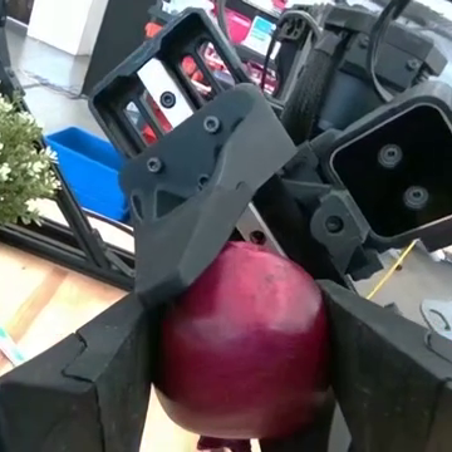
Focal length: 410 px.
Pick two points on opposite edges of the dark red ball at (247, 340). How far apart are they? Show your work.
Physical size ≈ 3.7 cm
Opposite edges: (161, 338), (326, 343)
Size in the image = √((326 - 161)² + (343 - 338)²) = 165 px
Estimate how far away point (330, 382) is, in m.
0.092
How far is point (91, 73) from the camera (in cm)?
402.7
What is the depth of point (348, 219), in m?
0.146
